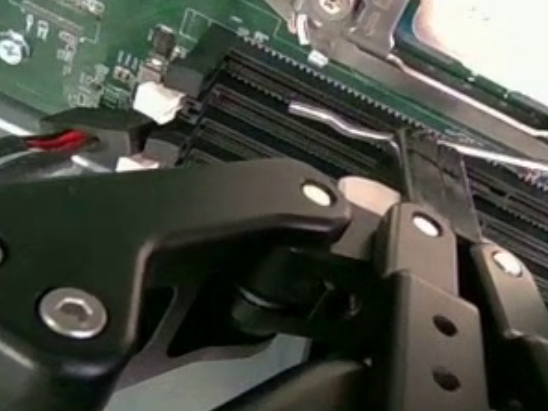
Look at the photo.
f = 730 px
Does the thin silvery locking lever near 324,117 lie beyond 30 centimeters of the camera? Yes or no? No
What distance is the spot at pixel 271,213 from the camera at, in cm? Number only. 10.5
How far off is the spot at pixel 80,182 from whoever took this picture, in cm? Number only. 9.4
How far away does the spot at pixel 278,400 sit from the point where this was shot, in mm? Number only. 81
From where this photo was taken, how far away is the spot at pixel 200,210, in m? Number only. 0.099
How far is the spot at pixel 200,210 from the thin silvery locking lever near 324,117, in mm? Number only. 71
